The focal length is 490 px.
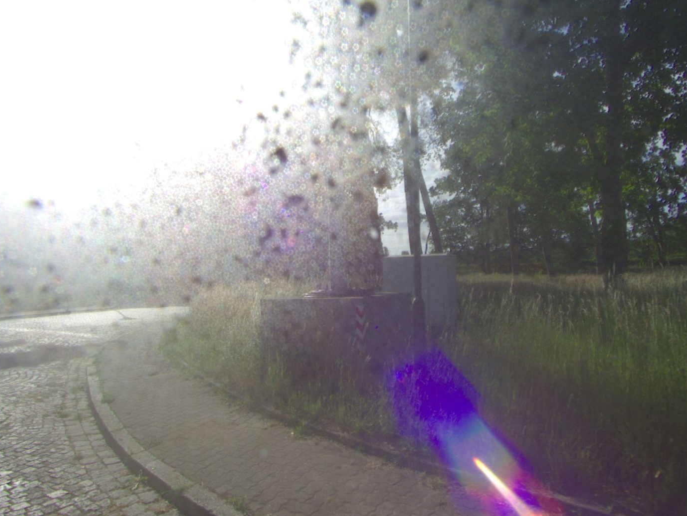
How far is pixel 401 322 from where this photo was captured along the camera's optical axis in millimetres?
5898

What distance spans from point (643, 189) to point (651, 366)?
1484 cm

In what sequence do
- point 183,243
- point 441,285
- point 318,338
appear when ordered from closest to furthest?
point 318,338 < point 441,285 < point 183,243

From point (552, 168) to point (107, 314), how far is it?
56.8 feet

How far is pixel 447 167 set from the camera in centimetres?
1120

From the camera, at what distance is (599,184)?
1781 centimetres

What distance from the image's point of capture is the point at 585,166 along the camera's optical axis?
51.8 feet

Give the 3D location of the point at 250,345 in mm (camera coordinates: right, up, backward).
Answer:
(-1125, -1016, -5833)

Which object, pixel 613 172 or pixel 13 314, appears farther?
pixel 13 314

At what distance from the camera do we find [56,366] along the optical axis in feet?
28.9

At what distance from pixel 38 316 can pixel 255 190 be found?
9.85m

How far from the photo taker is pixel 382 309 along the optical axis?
18.5 feet

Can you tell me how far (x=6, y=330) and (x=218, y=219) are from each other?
3930 cm

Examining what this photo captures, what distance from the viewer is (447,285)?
755cm

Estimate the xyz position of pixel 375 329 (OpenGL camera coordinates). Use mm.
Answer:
(346, -761, -5365)

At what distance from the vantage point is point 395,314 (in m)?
5.86

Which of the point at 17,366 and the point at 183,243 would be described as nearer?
the point at 17,366

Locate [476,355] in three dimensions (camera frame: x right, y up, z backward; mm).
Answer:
(1436, -1022, -5288)

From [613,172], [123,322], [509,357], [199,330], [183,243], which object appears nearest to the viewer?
[509,357]

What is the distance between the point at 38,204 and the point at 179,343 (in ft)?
156

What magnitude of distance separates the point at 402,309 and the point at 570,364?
201 cm

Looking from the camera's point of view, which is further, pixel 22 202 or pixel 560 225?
pixel 22 202

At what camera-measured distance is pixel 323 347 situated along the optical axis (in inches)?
208
